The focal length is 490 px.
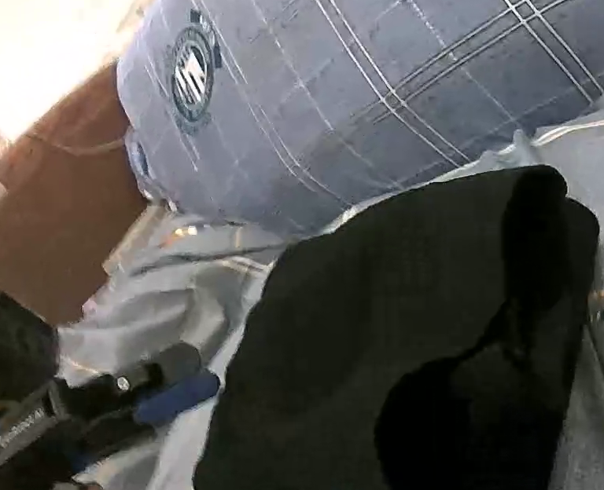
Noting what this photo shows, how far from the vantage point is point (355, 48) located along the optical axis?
465mm

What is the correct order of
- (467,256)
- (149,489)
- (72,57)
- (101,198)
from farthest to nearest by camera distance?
(72,57) → (101,198) → (149,489) → (467,256)

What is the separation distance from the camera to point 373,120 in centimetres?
48.7

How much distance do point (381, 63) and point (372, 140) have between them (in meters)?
0.09

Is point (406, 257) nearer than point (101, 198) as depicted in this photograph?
Yes

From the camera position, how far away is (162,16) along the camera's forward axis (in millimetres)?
645

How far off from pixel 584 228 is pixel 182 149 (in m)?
0.64

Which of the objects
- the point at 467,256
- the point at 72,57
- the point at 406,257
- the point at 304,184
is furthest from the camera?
the point at 72,57

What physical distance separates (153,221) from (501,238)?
76.8cm

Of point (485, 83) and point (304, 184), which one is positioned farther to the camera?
point (304, 184)

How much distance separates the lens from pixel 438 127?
453 millimetres

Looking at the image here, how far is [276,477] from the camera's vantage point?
0.17 meters

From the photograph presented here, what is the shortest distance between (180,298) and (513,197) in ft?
1.69

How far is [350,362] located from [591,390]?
0.281ft

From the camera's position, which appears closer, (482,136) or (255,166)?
(482,136)

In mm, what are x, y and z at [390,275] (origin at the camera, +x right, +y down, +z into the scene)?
(32, 11, 173)

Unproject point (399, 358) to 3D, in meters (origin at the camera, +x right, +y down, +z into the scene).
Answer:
(0.031, 0.036, 0.148)

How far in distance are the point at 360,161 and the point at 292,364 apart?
0.36 meters

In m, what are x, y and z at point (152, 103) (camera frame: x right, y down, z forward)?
(-0.239, -0.232, 0.720)

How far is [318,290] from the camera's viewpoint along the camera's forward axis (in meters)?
0.20

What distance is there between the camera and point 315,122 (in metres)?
0.53

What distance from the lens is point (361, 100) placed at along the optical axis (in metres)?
0.48

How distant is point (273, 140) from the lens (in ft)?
1.92
